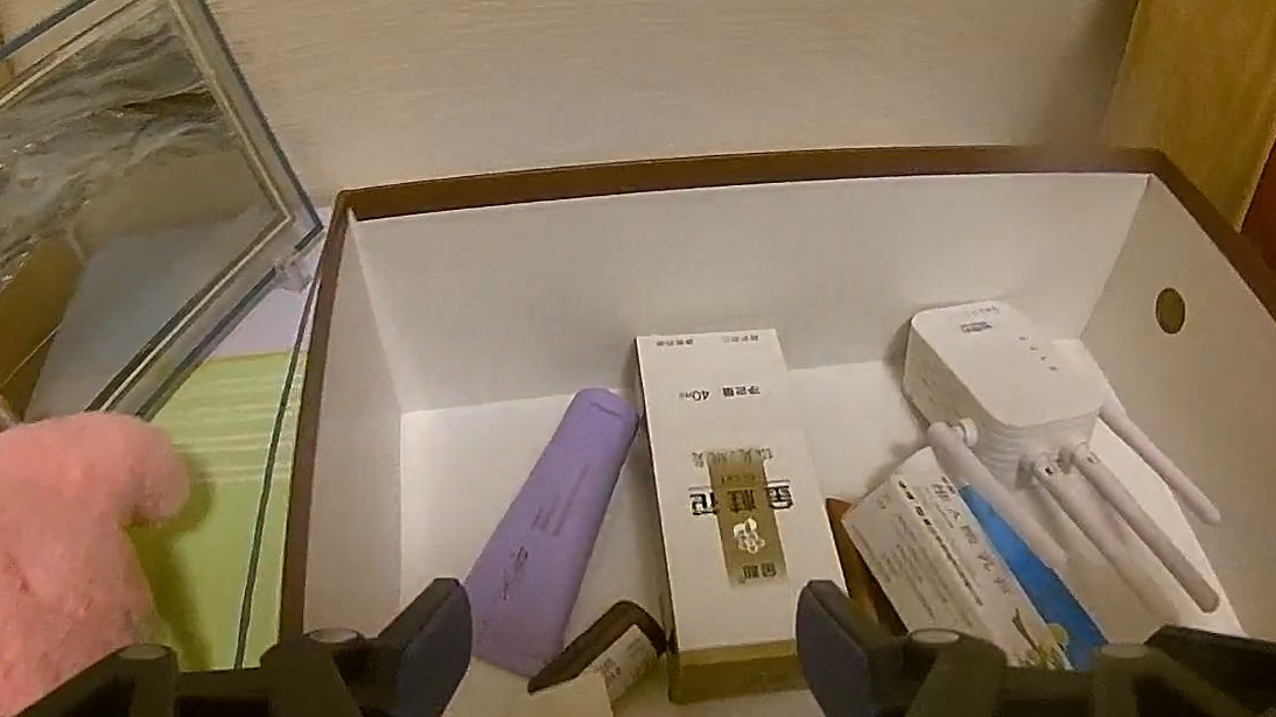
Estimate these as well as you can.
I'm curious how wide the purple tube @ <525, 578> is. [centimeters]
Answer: About 3.4 centimeters, judging by the image.
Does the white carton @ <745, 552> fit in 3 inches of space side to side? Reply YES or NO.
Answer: YES
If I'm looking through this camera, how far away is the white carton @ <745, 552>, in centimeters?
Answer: 28.2 centimeters.
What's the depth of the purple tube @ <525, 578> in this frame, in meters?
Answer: It's about 0.298 meters away.
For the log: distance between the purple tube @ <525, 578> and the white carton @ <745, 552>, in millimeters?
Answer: ~78 millimeters
